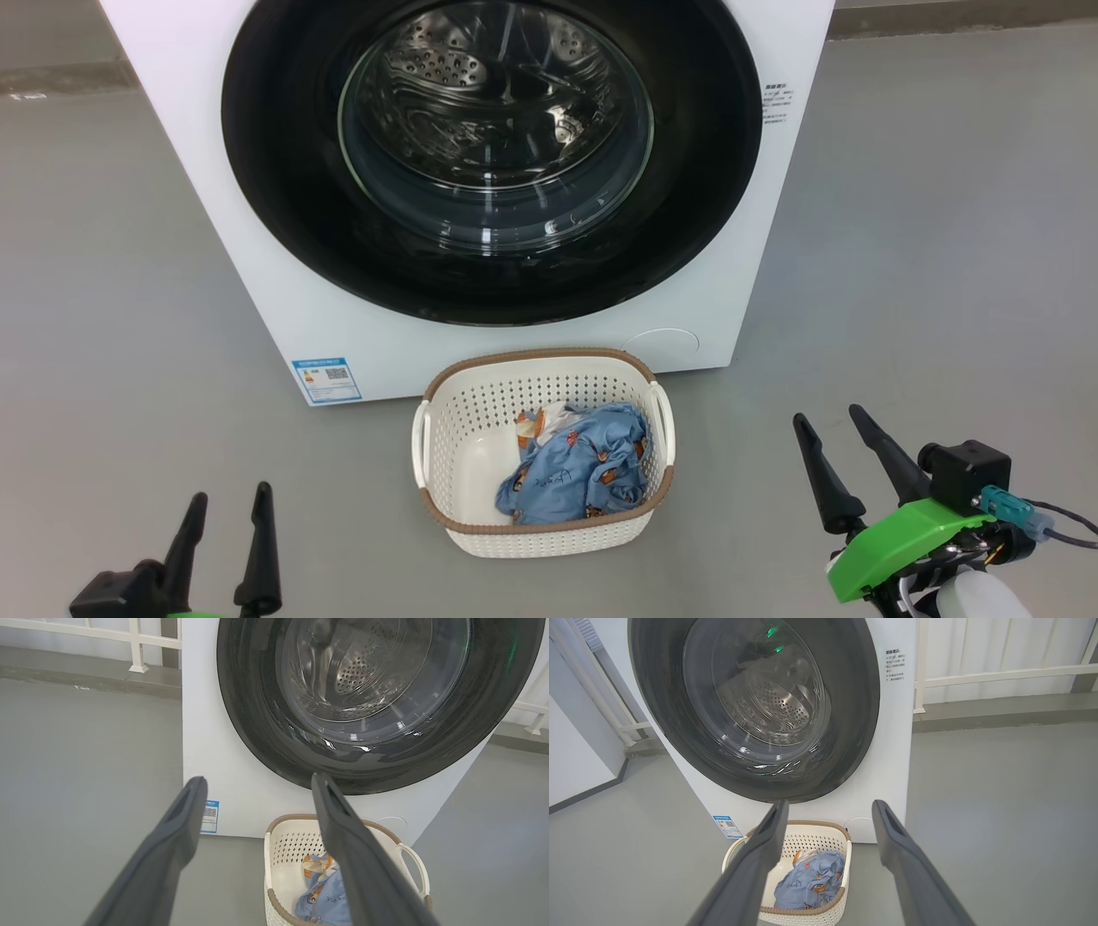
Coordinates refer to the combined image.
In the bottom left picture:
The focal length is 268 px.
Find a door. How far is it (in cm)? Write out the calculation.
Pixel: (246, 654)
Edges: (218, 671), (530, 671)
Apparent span = 530 - 218 = 312 px
Actual span ≈ 46.8 cm
Depth = focal length · actual span / apparent span = 268 · 46.8 / 312 = 40.2 cm
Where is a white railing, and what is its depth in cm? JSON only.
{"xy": [84, 627], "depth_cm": 112.4}
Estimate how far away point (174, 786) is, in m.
0.747
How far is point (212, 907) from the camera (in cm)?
50.0
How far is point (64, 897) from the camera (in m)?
0.467
